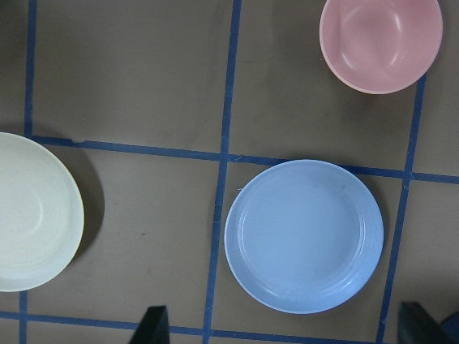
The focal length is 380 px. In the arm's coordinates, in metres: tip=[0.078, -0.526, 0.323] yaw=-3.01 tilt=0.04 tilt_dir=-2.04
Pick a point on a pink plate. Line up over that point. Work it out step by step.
Pink plate: pixel (379, 27)
Spot straight below the gripper: (257, 203)
Offset right in the image ≈ 0.152 m
Offset up in the image ≈ 0.211 m
Image right, in the arm's axes = (cos(yaw), sin(yaw)) = (cos(-3.01), sin(-3.01)) = (-0.991, -0.131)
Image up, in the arm's axes = (-sin(yaw), cos(yaw)) = (0.131, -0.991)
Move = offset right × image right + offset up × image up = 0.152 × (-0.991, -0.131) + 0.211 × (0.131, -0.991) = (-0.123, -0.229) m
New position = tip + move = (0.078, -0.526) + (-0.123, -0.229) = (-0.045, -0.755) m
Length of the move = √((-0.123)² + (-0.229)²) = 0.260 m
Lined up before moving (within 0.02 m)? 0.260 ≥ 0.02, so no
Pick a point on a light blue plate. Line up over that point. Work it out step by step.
Light blue plate: pixel (304, 229)
Spot straight below the gripper: (257, 203)
Offset right in the image ≈ 0.061 m
Offset up in the image ≈ -0.037 m
Image right, in the arm's axes = (cos(yaw), sin(yaw)) = (cos(-3.01), sin(-3.01)) = (-0.991, -0.131)
Image up, in the arm's axes = (-sin(yaw), cos(yaw)) = (0.131, -0.991)
Move = offset right × image right + offset up × image up = 0.061 × (-0.991, -0.131) + (-0.037) × (0.131, -0.991) = (-0.065, 0.029) m
New position = tip + move = (0.078, -0.526) + (-0.065, 0.029) = (0.013, -0.497) m
Length of the move = √((-0.065)² + 0.029²) = 0.071 m
Lined up before moving (within 0.02 m)? 0.071 ≥ 0.02, so no
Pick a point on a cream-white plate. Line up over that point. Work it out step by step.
Cream-white plate: pixel (37, 208)
Spot straight below the gripper: (257, 203)
Offset right in the image ≈ -0.278 m
Offset up in the image ≈ 0.001 m
Image right, in the arm's axes = (cos(yaw), sin(yaw)) = (cos(-3.01), sin(-3.01)) = (-0.991, -0.131)
Image up, in the arm's axes = (-sin(yaw), cos(yaw)) = (0.131, -0.991)
Move = offset right × image right + offset up × image up = -0.278 × (-0.991, -0.131) + 0.001 × (0.131, -0.991) = (0.276, 0.035) m
New position = tip + move = (0.078, -0.526) + (0.276, 0.035) = (0.354, -0.491) m
Length of the move = √(0.276² + 0.035²) = 0.278 m
Lined up before moving (within 0.02 m)? 0.278 ≥ 0.02, so no
